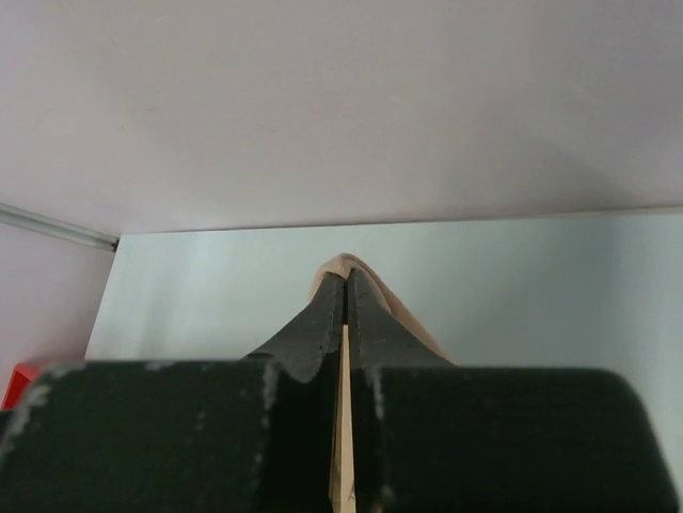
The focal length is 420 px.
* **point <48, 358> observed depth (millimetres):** 796
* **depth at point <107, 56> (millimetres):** 216
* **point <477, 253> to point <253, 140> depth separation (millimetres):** 74
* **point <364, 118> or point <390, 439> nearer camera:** point <390, 439>
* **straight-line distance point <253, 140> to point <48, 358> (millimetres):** 778
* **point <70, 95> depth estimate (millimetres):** 257
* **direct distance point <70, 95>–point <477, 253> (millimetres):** 313
